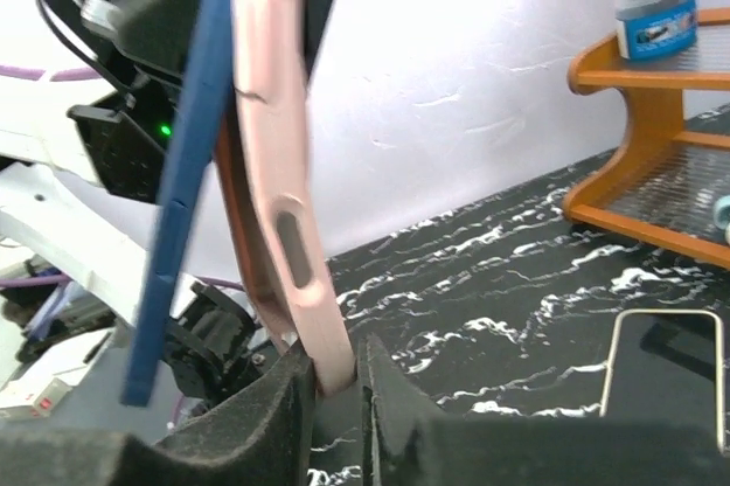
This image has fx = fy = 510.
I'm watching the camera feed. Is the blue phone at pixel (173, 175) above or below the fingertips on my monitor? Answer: above
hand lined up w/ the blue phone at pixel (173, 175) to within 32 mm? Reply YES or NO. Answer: NO
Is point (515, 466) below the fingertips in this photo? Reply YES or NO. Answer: YES
